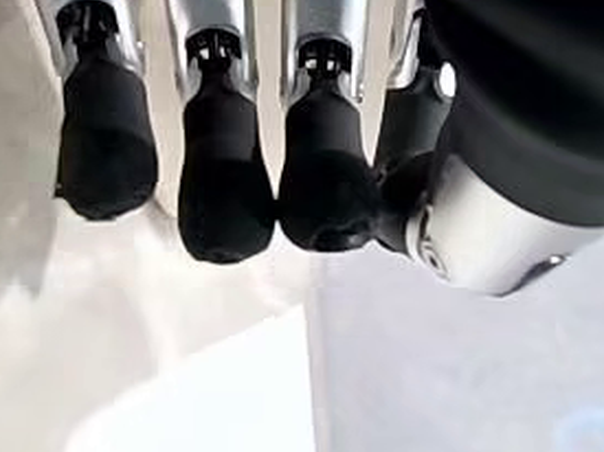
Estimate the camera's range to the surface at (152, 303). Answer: approximately 21.8 cm
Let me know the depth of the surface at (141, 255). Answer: approximately 21.2 cm
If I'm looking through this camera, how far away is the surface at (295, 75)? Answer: approximately 14.2 cm
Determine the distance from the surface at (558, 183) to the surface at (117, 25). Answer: approximately 9.1 cm
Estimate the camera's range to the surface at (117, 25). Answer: approximately 13.4 cm
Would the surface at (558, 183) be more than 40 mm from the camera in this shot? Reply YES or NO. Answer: YES
